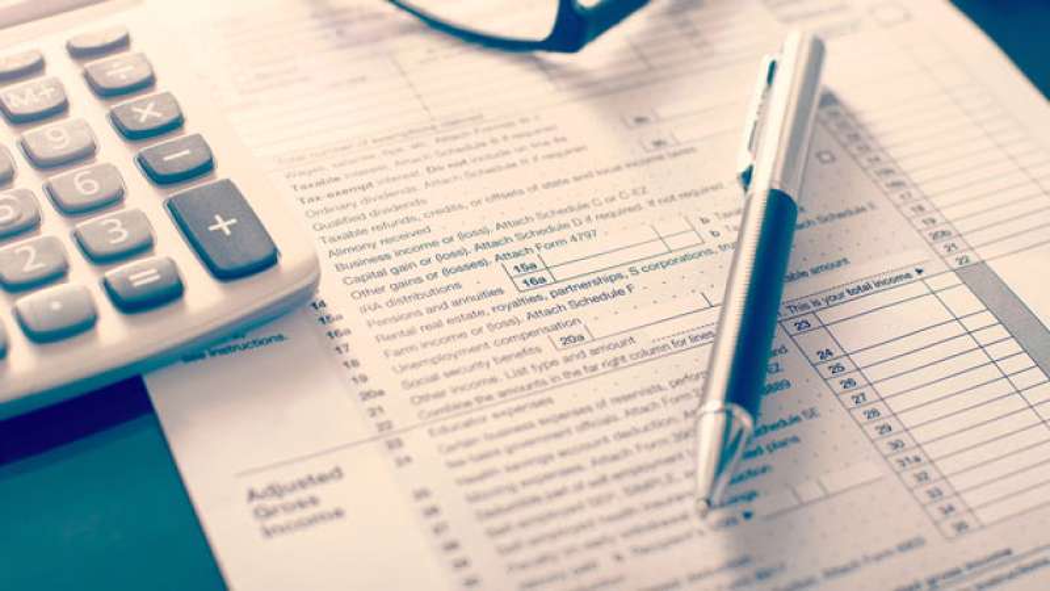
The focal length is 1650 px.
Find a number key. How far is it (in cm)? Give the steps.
Pixel: (114, 235)
Edges: (78, 243), (151, 229)
Size in pixels = sqrt((151 - 78)^2 + (243 - 229)^2) = 74 px
Real size ≈ 1.6 cm
Distance = focal length * real size / size in pixels = 1650 * 1.6 / 74 = 35.7 cm
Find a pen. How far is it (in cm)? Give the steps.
Pixel: (759, 260)
Edges: (704, 512), (798, 32)
Size in pixels = sqrt((798 - 704)^2 + (512 - 32)^2) = 489 px
Real size ≈ 10.6 cm
Distance = focal length * real size / size in pixels = 1650 * 10.6 / 489 = 35.8 cm
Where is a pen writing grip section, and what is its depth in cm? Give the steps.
Pixel: (754, 300)
Edges: (733, 399), (775, 189)
Size in pixels = sqrt((775 - 733)^2 + (399 - 189)^2) = 214 px
Real size ≈ 4.5 cm
Distance = focal length * real size / size in pixels = 1650 * 4.5 / 214 = 34.7 cm
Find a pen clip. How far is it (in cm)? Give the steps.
Pixel: (755, 120)
Edges: (740, 185), (771, 54)
Size in pixels = sqrt((771 - 740)^2 + (185 - 54)^2) = 135 px
Real size ≈ 3.3 cm
Distance = focal length * real size / size in pixels = 1650 * 3.3 / 135 = 40.3 cm
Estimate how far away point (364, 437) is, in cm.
33.8
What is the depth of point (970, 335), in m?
0.369
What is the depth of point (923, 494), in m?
0.339
